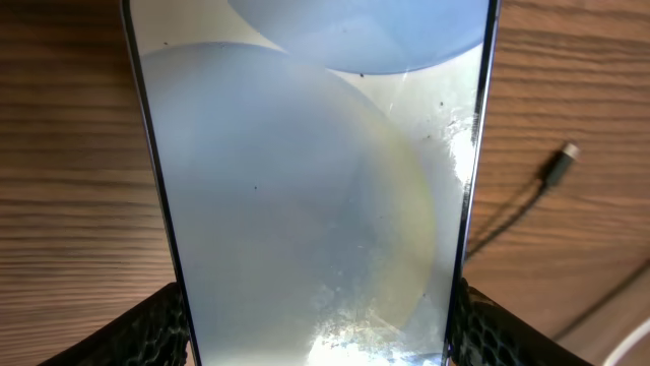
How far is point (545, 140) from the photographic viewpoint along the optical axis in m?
0.190

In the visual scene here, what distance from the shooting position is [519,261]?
261 mm

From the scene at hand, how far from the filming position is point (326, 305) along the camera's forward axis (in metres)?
0.089

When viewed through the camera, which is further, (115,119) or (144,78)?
(115,119)

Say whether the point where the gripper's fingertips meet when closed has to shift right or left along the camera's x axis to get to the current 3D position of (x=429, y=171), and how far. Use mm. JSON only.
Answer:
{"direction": "right", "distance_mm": 25}

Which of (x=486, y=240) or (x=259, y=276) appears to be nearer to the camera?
(x=259, y=276)

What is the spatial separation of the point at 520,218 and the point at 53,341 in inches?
11.02

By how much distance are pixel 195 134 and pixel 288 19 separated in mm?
32

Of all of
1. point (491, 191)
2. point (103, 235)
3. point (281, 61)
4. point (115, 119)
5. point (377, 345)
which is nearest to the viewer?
point (281, 61)

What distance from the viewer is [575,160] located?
0.210m

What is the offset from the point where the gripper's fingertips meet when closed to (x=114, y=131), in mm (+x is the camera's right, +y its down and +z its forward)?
(-74, -52, 20)

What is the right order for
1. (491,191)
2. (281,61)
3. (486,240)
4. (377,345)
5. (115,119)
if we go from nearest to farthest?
(281,61) → (377,345) → (115,119) → (491,191) → (486,240)

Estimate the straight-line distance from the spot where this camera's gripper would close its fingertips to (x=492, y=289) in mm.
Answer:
231

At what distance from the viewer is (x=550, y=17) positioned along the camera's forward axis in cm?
14.6

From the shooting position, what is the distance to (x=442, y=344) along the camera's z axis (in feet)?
0.308

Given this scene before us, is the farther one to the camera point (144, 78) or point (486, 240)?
point (486, 240)

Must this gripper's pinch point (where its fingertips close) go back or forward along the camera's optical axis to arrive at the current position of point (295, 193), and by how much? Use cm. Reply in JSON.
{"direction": "back", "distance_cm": 1.7}

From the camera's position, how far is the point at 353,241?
83 millimetres

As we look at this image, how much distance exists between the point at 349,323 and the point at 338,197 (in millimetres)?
37

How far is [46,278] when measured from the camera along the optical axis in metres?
0.139

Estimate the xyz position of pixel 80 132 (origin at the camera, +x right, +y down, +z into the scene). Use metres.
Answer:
(-0.085, -0.018, 0.113)

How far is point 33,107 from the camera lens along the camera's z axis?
0.104 m

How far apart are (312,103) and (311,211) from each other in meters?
0.026

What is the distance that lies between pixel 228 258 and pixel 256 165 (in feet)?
0.085

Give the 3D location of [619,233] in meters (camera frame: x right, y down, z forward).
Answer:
(0.260, 0.044, 0.291)

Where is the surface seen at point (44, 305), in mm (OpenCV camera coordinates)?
(-126, 54, 146)
